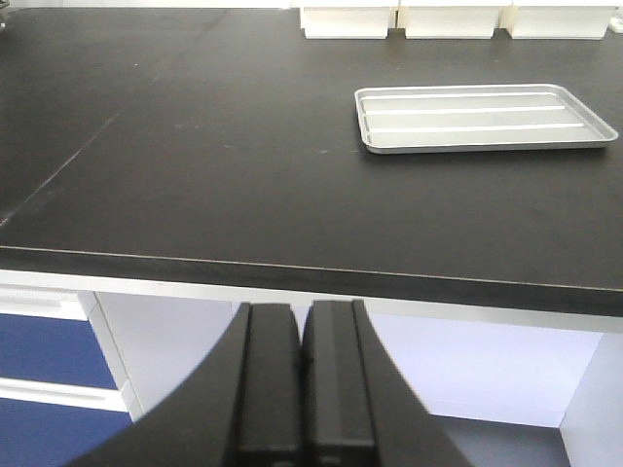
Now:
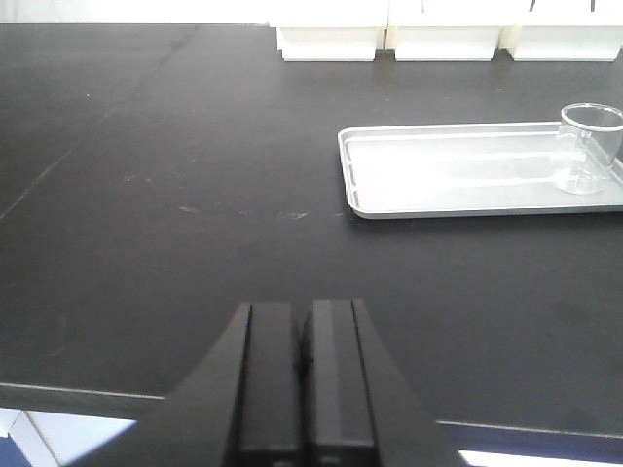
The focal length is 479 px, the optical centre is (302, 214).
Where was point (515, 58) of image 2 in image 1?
[513, 37]
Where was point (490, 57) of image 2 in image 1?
[490, 36]
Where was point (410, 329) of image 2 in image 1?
[409, 223]
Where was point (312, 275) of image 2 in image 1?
[333, 190]
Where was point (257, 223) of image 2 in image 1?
[288, 156]
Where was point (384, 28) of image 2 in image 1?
[396, 9]
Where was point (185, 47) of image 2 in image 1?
[217, 27]
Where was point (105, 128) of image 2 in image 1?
[155, 90]
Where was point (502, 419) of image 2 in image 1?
[476, 276]
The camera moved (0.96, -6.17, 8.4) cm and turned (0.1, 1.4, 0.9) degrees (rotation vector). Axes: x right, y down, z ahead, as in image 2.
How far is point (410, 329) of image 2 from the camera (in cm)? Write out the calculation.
Same point in image 1: (409, 223)
Lens distortion: small
With the camera's turn undone = (409, 223) rotated by (-0.1, -1.4, -0.9) degrees = (397, 222)
Parallax in y = 222 - 329 = -107 px
Pixels from centre = 222 - 214 = 8 px
Depth = (focal length * move down - pixels from centre * move ahead) / parallax = (479 * (-6.17) - 8 * 8.4) / (-107) = (-2955.43 - 67.2) / (-107) = -3022.63 / (-107) = 28.2 cm
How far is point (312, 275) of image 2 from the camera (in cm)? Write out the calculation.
Same point in image 1: (333, 190)
Lens distortion: small
With the camera's turn undone = (333, 190) rotated by (-0.1, -1.4, -0.9) degrees = (321, 190)
Parallax in y = 190 - 275 = -85 px
Pixels from centre = 190 - 214 = -24 px
Depth = (focal length * move down - pixels from centre * move ahead) / parallax = (479 * (-6.17) - (-24) * 8.4) / (-85) = (-2955.43 - (-201.6)) / (-85) = -2753.83 / (-85) = 32.4 cm
